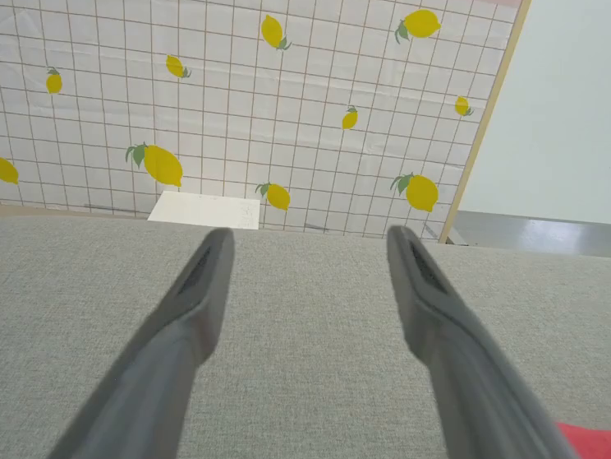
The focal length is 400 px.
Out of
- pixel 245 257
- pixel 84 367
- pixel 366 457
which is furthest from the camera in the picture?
pixel 245 257

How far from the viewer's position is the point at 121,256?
1.123ft

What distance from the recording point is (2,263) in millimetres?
317

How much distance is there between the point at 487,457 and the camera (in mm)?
60

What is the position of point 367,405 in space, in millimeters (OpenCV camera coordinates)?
(37, 104, 242)

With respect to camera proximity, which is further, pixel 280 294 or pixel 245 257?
pixel 245 257

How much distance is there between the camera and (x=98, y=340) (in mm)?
258

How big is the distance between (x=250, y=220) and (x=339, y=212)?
0.230 m

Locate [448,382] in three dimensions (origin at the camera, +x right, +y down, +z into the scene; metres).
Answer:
(0.026, 0.028, 0.075)

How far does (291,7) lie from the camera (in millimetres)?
727

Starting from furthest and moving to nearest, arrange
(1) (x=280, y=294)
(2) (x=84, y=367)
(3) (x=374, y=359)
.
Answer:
(1) (x=280, y=294) > (3) (x=374, y=359) > (2) (x=84, y=367)

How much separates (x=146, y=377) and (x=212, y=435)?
0.170m

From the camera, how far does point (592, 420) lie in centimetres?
25.5

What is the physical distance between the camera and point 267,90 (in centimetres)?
80.2

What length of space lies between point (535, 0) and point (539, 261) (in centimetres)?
78.3

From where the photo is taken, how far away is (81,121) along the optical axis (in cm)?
80.3

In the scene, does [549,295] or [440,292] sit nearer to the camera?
[440,292]

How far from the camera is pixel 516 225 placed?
4.090ft

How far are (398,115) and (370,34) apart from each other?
0.581ft

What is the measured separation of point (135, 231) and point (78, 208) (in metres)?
0.628

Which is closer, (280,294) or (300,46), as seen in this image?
(280,294)

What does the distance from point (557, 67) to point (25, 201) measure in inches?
52.27

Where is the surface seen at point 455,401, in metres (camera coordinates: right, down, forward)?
(0.026, 0.030, 0.071)
